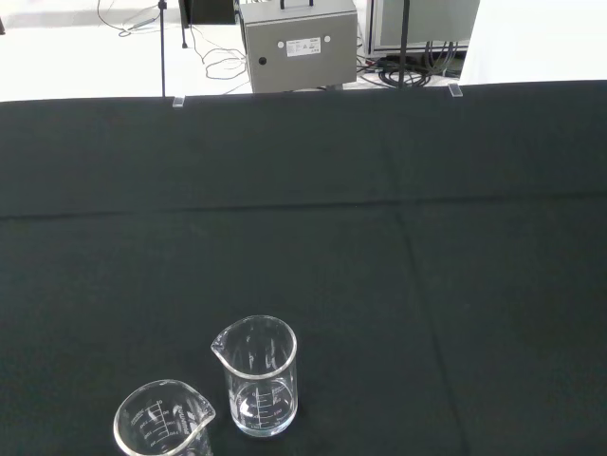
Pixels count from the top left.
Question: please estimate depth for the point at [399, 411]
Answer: That's 55.9 cm.

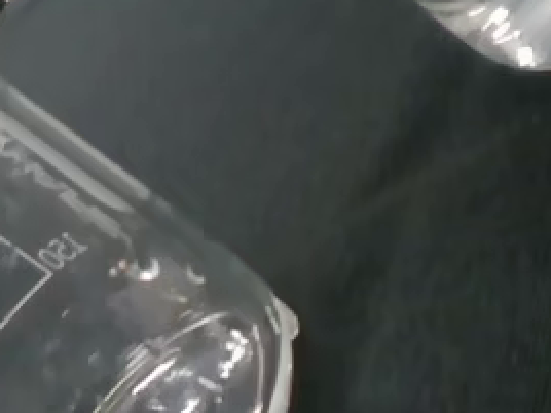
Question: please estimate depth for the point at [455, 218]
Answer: That's 13.4 cm.

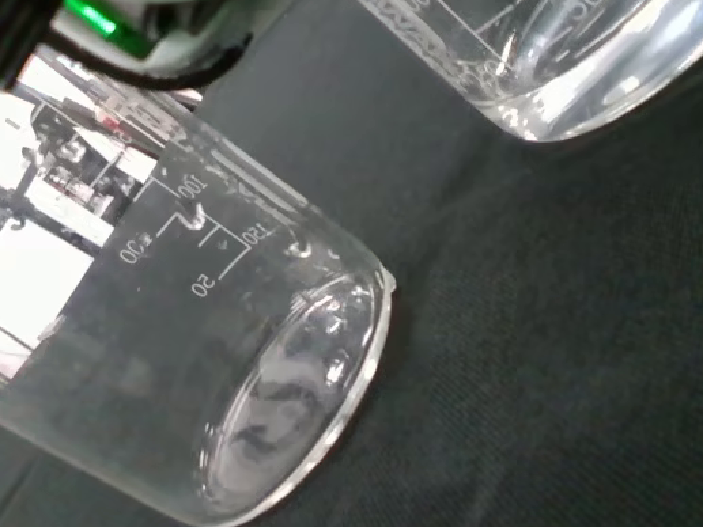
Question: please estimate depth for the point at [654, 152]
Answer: That's 12.1 cm.

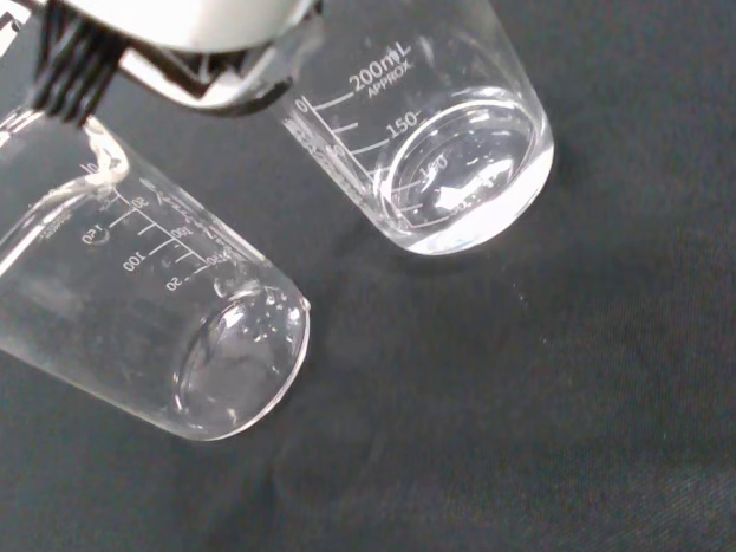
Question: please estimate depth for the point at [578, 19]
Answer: That's 25.4 cm.

